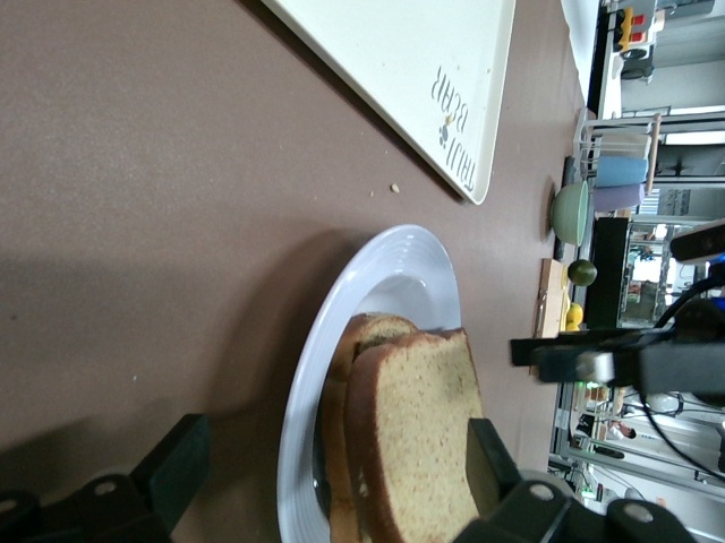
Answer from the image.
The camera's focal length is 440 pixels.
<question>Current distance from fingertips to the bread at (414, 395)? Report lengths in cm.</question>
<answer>8.0 cm away.</answer>
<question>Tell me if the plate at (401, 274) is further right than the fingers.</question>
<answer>yes</answer>
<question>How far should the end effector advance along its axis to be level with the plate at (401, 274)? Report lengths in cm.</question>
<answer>About 11.5 cm along the axis.</answer>
